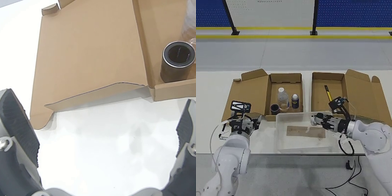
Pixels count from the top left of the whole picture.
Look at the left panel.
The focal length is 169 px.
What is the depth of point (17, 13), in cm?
54.7
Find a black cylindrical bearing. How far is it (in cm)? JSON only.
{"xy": [176, 66], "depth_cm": 25.9}
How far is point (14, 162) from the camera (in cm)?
7.9
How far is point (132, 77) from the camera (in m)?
0.285
